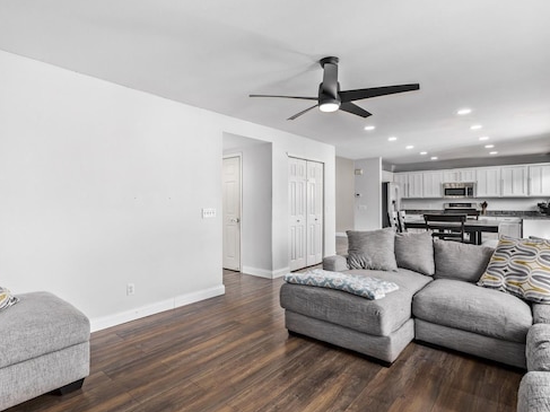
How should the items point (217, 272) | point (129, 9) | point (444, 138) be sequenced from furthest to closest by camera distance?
1. point (444, 138)
2. point (217, 272)
3. point (129, 9)

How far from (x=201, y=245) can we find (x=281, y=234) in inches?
63.5

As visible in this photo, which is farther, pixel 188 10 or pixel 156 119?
pixel 156 119

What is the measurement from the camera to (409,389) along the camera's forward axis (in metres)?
2.20

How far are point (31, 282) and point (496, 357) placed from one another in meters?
3.74

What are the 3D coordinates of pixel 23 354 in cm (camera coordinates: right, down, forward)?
(-148, 87, 184)

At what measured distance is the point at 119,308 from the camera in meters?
3.30

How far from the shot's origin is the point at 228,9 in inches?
80.8

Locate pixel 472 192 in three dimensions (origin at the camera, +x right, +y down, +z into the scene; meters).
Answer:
(5.62, -0.39, 9.50)

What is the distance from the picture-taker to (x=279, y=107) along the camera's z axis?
416 centimetres

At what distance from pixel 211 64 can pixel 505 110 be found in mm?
4033

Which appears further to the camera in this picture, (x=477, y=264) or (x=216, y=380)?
(x=477, y=264)

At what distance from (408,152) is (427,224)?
3535 mm

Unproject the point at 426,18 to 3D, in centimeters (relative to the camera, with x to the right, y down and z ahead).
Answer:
(102, -127, 222)

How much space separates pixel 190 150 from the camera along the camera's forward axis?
13.0 ft

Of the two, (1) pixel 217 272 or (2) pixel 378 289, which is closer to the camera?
(2) pixel 378 289

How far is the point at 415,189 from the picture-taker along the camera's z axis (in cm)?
1047

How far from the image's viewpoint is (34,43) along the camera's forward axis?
7.94 ft

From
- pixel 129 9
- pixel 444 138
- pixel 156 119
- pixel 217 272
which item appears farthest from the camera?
pixel 444 138

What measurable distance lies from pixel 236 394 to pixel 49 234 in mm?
2116

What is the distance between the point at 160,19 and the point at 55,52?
3.63 ft

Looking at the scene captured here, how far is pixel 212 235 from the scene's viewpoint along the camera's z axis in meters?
4.31

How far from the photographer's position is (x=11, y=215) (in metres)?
2.57
